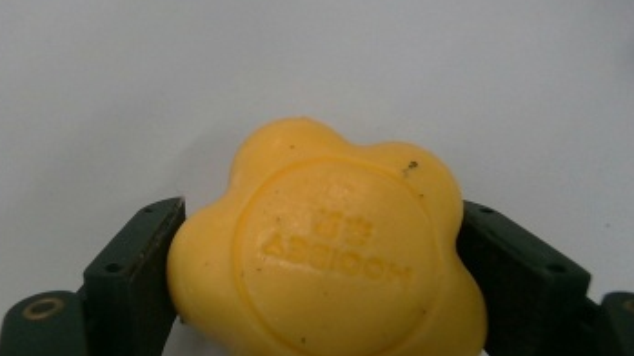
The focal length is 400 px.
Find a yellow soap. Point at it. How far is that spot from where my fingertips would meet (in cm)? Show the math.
Where the fingertips would meet: at (304, 228), depth ~ 11.4 cm
Yellow soap: at (320, 278), depth ~ 6.4 cm
Forward = object depth - fingertip depth = 6.4 - 11.4 = -5.0 cm
Right of the fingertips ~ -0.2 cm
Down from the fingertips ~ 0.5 cm
Straight-line distance = sqrt(forward**2 + right**2 + down**2) = sqrt((-5.0)**2 + (-0.2)**2 + 0.5**2) = 5.0 cm
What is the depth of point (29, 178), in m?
0.116
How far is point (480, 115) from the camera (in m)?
0.119
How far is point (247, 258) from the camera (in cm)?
6.5
